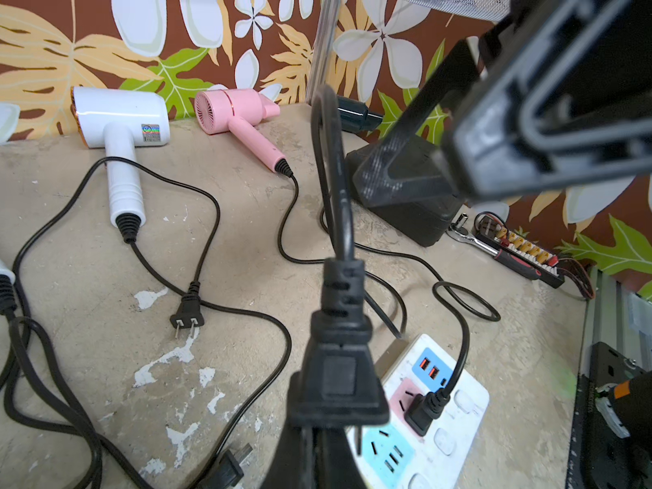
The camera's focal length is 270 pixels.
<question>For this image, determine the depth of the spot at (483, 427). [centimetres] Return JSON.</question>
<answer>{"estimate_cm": 27.4}</answer>
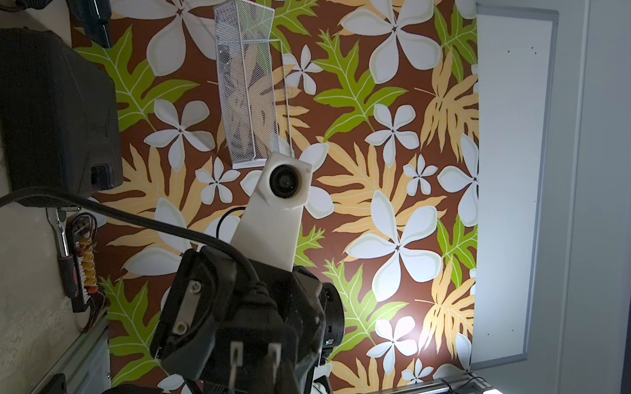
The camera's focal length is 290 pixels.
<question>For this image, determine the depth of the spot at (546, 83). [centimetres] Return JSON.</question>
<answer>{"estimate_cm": 96.4}</answer>
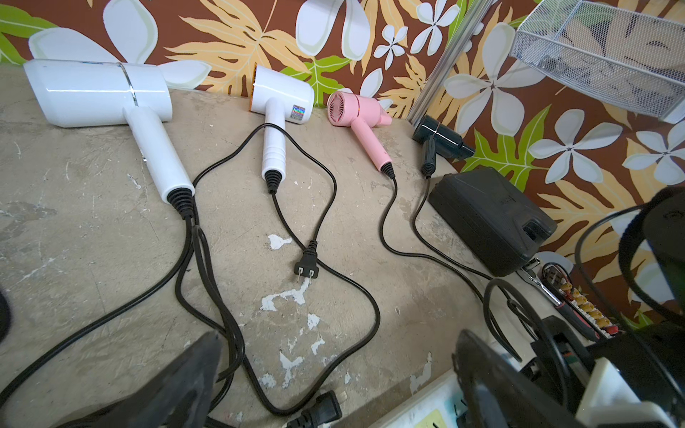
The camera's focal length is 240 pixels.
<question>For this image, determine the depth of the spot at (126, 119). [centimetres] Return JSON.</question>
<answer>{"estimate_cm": 29.0}</answer>
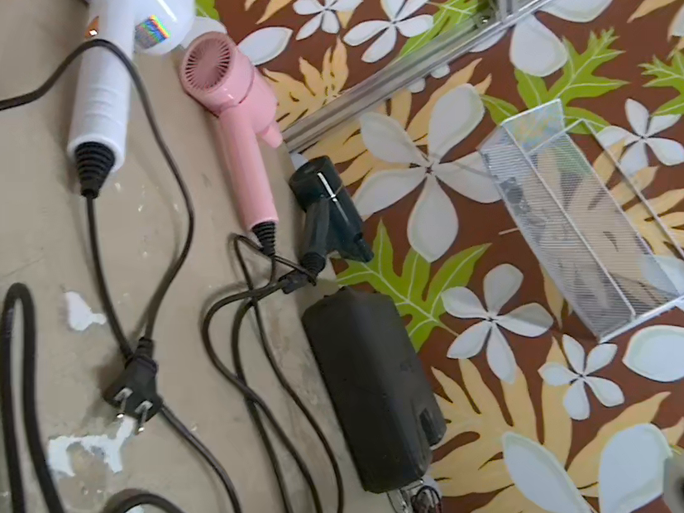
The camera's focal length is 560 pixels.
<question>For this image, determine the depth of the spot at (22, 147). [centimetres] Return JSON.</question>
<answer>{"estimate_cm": 29.3}</answer>
